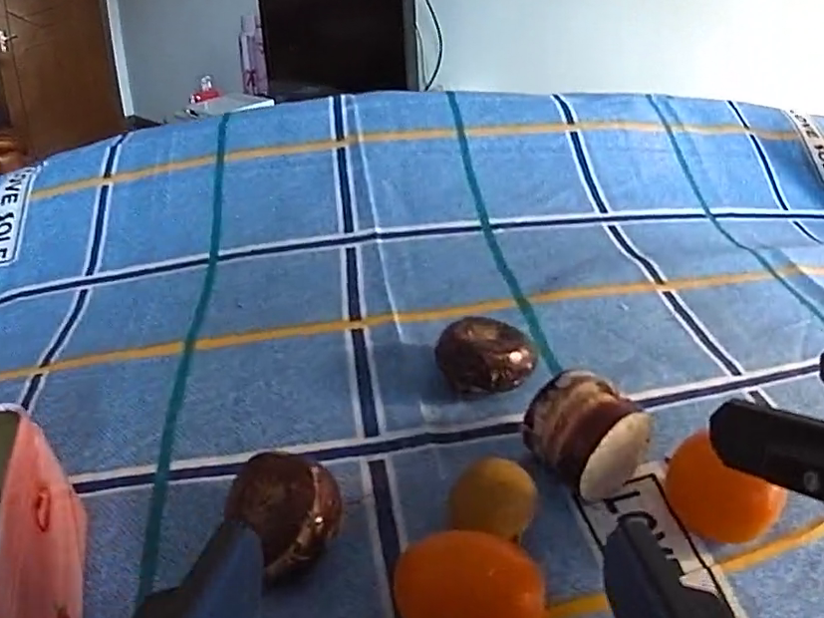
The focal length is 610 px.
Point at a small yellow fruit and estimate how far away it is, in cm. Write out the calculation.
Pixel: (493, 496)
Opposite edges: (451, 488), (536, 506)
Size in the image = sqrt((536 - 451)**2 + (506 - 488)**2) = 87 px
True size ~ 2.5 cm
Distance = focal length * true size / size in the image = 610 * 2.5 / 87 = 17.5 cm
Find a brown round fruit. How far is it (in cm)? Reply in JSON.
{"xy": [289, 513], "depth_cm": 15.9}
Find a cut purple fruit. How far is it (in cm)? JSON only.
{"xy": [585, 434], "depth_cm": 17.8}
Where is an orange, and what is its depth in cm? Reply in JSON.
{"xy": [468, 596], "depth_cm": 13.6}
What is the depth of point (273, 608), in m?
0.160
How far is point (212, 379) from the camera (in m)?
0.243
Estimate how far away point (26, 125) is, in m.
3.168
